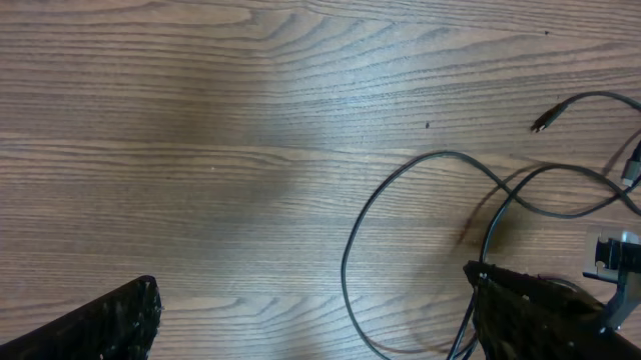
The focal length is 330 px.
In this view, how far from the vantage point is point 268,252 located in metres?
0.34

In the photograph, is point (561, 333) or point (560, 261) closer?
point (561, 333)

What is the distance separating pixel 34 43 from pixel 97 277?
0.22 m

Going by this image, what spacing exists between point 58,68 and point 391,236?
35.2 centimetres

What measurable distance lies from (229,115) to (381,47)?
0.16 m

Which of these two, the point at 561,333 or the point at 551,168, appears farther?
the point at 551,168

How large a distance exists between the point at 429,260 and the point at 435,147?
0.13 metres

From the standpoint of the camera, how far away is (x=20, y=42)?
0.909ft

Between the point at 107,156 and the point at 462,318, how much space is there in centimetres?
41.9

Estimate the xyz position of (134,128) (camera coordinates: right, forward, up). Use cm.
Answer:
(-17.4, 30.1, 4.9)

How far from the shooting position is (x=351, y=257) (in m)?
0.35

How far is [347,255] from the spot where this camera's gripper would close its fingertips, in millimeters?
260

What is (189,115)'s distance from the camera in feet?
0.99

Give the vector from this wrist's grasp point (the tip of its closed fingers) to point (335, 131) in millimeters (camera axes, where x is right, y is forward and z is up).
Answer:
(14, 225, 82)

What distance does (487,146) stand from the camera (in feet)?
1.11

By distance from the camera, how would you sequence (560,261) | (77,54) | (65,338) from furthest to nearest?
(560,261) → (77,54) → (65,338)

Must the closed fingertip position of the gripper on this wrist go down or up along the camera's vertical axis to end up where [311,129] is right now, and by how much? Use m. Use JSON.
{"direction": "up", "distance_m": 0.084}

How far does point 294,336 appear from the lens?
36.4 centimetres

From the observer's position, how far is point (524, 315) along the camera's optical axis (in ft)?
0.24

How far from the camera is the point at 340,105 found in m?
0.32

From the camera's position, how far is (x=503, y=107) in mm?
332

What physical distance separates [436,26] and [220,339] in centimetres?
39.3

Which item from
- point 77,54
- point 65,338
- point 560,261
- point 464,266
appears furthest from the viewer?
point 560,261

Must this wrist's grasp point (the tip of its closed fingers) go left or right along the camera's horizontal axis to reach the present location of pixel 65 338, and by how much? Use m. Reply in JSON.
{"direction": "left", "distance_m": 0.048}

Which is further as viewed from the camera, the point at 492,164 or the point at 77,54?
the point at 492,164

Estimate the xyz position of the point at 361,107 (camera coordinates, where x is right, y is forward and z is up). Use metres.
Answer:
(0.038, 0.317, 0.071)

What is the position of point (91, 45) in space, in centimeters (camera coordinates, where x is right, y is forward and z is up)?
(-20.2, 28.3, 11.9)
